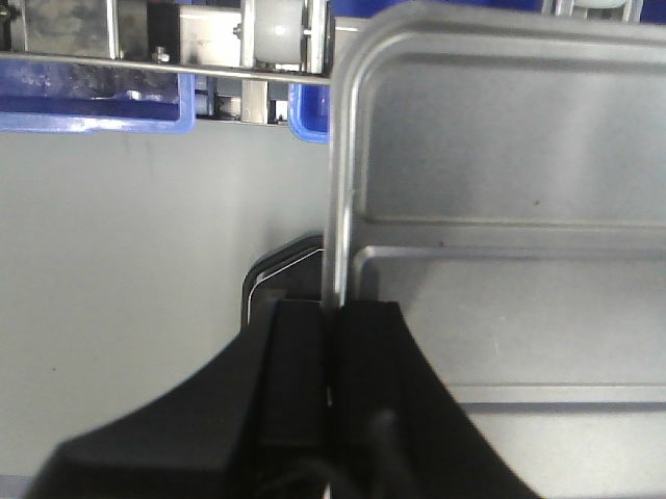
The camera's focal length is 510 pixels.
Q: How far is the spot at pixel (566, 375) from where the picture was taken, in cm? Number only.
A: 15.4
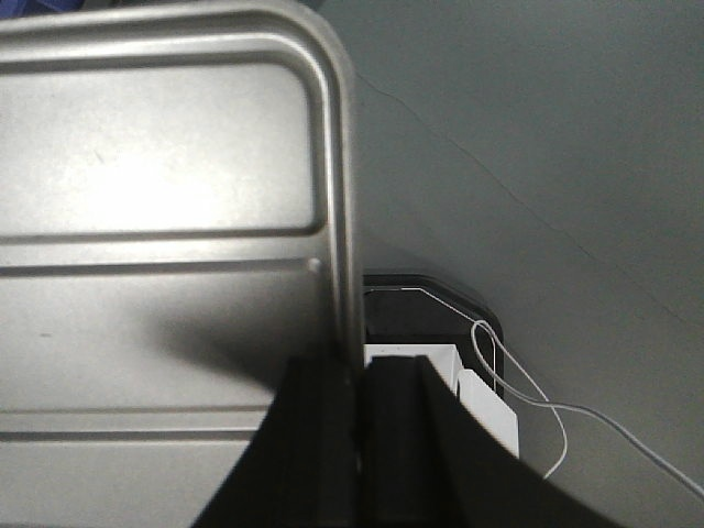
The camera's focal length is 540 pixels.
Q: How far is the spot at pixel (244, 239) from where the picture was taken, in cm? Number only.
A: 11.6
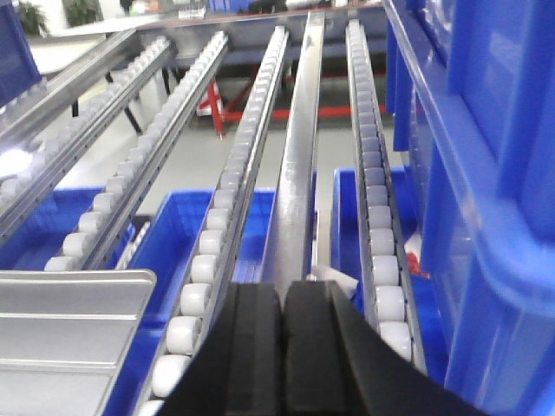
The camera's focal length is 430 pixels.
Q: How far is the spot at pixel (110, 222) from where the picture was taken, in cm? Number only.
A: 51.1
